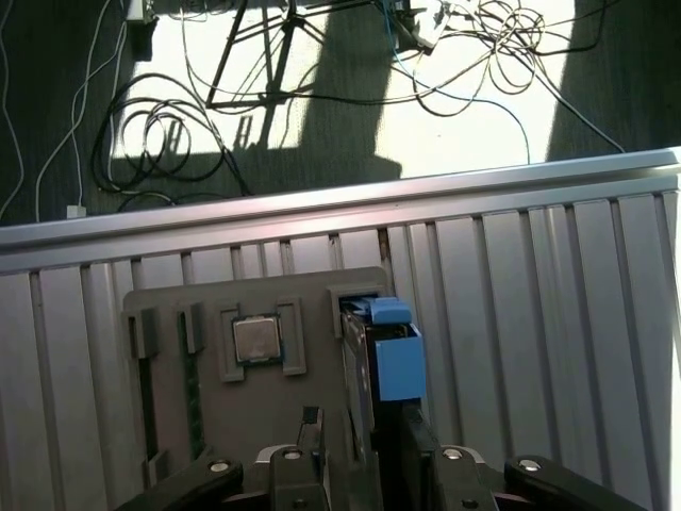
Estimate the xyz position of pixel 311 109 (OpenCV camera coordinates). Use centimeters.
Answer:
(-8.4, -43.5, 120.0)

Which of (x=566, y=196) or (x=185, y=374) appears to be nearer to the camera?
(x=185, y=374)

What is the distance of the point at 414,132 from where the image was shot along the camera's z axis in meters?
1.216

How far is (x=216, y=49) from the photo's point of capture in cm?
118.8

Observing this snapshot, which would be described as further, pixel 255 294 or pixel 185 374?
pixel 255 294

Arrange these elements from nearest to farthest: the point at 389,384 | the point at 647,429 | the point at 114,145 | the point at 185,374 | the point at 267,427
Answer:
the point at 389,384, the point at 185,374, the point at 267,427, the point at 647,429, the point at 114,145

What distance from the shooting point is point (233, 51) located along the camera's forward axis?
3.904 ft

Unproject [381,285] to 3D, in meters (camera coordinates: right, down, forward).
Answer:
(0.032, 0.020, 0.336)

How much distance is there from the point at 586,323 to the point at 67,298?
423 millimetres

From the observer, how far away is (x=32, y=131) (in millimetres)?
1164

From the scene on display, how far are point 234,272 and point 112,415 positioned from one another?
5.84 inches

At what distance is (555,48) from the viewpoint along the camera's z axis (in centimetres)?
123.6

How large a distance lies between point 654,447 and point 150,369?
0.416 metres

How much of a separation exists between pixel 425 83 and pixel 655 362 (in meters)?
1.055

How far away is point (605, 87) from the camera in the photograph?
4.059 feet

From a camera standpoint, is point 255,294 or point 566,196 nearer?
point 255,294

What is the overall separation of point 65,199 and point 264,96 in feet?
2.055

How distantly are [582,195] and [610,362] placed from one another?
14.2 centimetres

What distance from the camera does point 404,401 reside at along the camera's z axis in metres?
0.181

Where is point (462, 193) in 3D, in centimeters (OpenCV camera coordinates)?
(10.1, -5.7, 34.9)

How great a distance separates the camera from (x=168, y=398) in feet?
1.054

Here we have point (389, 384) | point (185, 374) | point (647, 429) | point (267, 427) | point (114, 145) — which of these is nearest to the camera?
point (389, 384)

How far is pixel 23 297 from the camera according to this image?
0.329m
